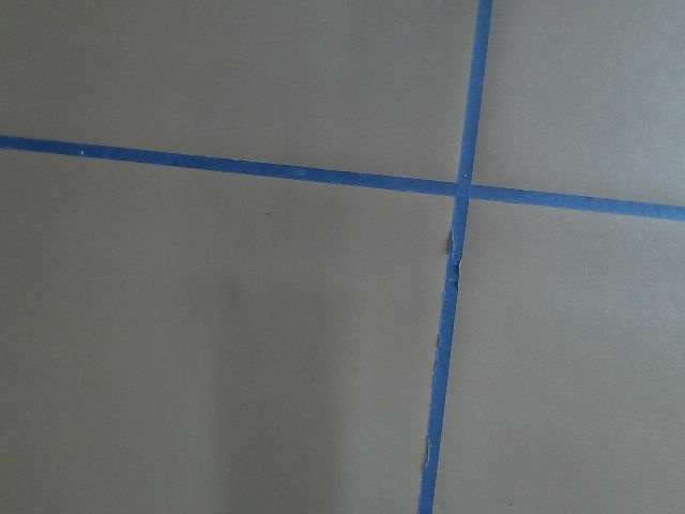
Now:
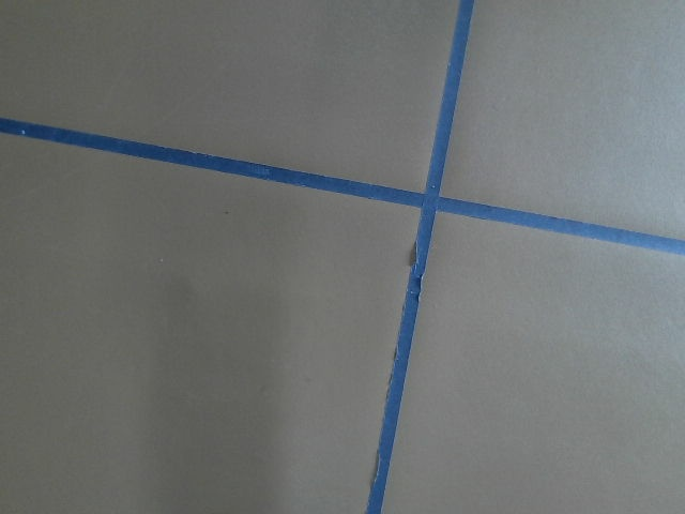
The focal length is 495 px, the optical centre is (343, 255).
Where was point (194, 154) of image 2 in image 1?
[236, 161]
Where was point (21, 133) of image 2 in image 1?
[80, 153]
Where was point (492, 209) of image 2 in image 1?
[526, 193]
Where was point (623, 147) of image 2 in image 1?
[656, 122]
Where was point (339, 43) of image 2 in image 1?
[365, 45]
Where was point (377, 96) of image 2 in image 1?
[405, 93]
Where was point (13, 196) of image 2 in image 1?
[76, 211]
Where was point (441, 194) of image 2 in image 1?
[473, 182]
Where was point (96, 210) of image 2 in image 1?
[150, 219]
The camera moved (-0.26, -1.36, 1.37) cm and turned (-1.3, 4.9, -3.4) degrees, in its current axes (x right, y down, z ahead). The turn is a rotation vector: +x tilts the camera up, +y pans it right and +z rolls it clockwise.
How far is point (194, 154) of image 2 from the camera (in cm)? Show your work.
Match in image 1: (236, 161)
Lens distortion: small
With the camera's turn undone = (236, 161) rotated by (1.3, -4.9, 3.4) degrees = (196, 139)
Disparity in y = 139 - 154 = -15 px
Pixels from centre = 139 - 255 = -116 px
Depth = (focal length · move down - pixels from centre · move ahead) / disparity = (495 · (-1.36) - (-116) · 1.37) / (-15) = (-673.2 - (-158.92)) / (-15) = -514.28 / (-15) = 34.3 cm
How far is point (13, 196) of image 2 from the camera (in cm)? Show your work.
Match in image 1: (76, 211)
Lens distortion: small
With the camera's turn undone = (76, 211) rotated by (1.3, -4.9, 3.4) degrees = (21, 179)
Disparity in y = 179 - 196 = -17 px
Pixels from centre = 179 - 255 = -76 px
Depth = (focal length · move down - pixels from centre · move ahead) / disparity = (495 · (-1.36) - (-76) · 1.37) / (-17) = (-673.2 - (-104.12)) / (-17) = -569.08 / (-17) = 33.5 cm
